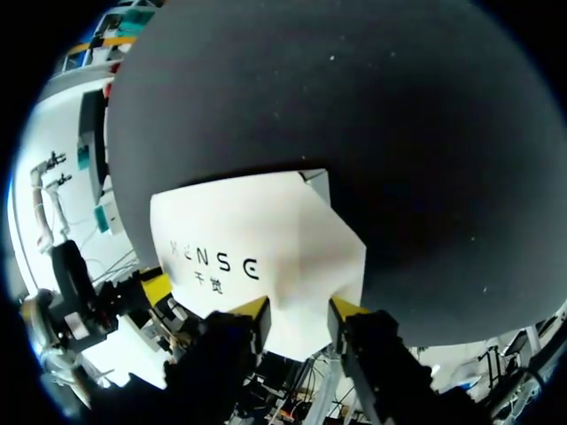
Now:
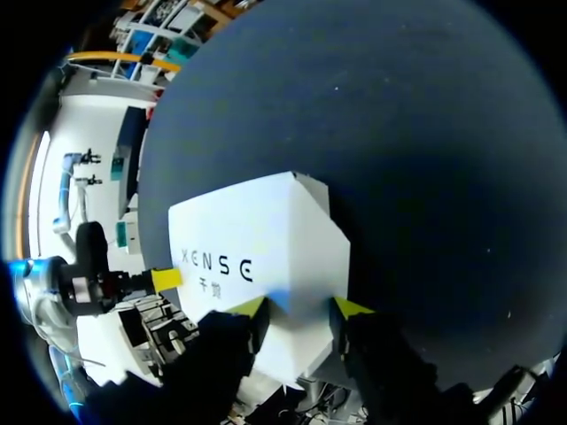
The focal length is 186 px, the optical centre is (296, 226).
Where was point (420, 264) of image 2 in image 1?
[415, 245]
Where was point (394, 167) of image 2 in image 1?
[397, 156]
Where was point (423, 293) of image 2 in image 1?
[416, 268]
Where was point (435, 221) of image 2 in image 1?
[431, 209]
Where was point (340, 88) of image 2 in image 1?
[337, 57]
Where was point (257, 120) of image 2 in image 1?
[235, 95]
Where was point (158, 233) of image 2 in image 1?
[142, 221]
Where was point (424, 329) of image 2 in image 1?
[417, 296]
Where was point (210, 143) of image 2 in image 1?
[182, 124]
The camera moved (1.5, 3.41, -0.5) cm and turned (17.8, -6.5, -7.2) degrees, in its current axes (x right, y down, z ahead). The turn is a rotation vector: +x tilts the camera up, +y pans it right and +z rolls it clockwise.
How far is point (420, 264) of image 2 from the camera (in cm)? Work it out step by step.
Match in image 1: (415, 245)
Lens distortion: too large to triangulate
Depth by eye ≈ 10.0 cm
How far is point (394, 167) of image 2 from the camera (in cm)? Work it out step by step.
Match in image 1: (397, 156)
Lens distortion: too large to triangulate
Depth by eye ≈ 10.6 cm
